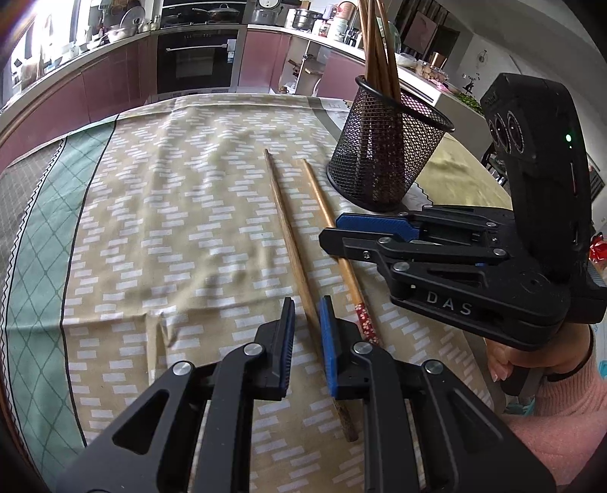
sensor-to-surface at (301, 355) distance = 0.116 meters
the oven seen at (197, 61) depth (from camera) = 1.476 meters
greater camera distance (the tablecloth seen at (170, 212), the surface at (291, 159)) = the surface at (291, 159)
